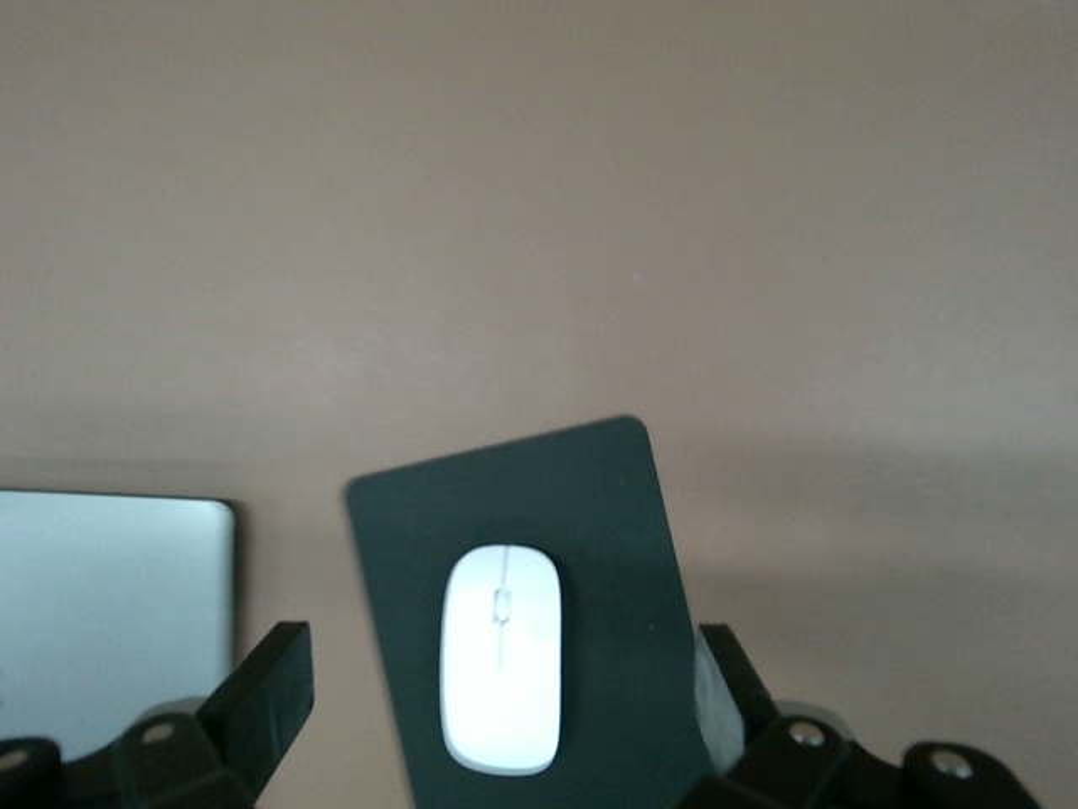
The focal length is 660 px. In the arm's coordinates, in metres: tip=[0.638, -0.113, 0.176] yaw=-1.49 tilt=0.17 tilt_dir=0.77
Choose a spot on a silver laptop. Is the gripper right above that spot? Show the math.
Silver laptop: at (118, 607)
Spot straight below the gripper: (561, 546)
Error right in the image ≈ -0.239 m
Error up in the image ≈ -0.031 m
Image right, in the arm's axes = (cos(yaw), sin(yaw)) = (cos(-1.49), sin(-1.49)) = (0.081, -0.997)
Image up, in the arm's axes = (-sin(yaw), cos(yaw)) = (0.997, 0.081)
Move = error right · image right + error up · image up = -0.239 · (0.081, -0.997) + (-0.031) · (0.997, 0.081) = (-0.050, 0.236) m
Target = tip + move = (0.638, -0.113) + (-0.050, 0.236) = (0.588, 0.123) m
Length of the move = √((-0.050)² + 0.236²) = 0.241 m
Lined up (within 0.02 m)? 0.241 ≥ 0.02, so no
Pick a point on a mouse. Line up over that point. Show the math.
Mouse: at (499, 664)
Spot straight below the gripper: (561, 546)
Error right in the image ≈ -0.029 m
Error up in the image ≈ -0.054 m
Image right, in the arm's axes = (cos(yaw), sin(yaw)) = (cos(-1.49), sin(-1.49)) = (0.081, -0.997)
Image up, in the arm's axes = (-sin(yaw), cos(yaw)) = (0.997, 0.081)
Move = error right · image right + error up · image up = -0.029 · (0.081, -0.997) + (-0.054) · (0.997, 0.081) = (-0.056, 0.025) m
Target = tip + move = (0.638, -0.113) + (-0.056, 0.025) = (0.582, -0.088) m
Length of the move = √((-0.056)² + 0.025²) = 0.061 m
Lined up to begin with (within 0.02 m)? 0.061 ≥ 0.02, so no
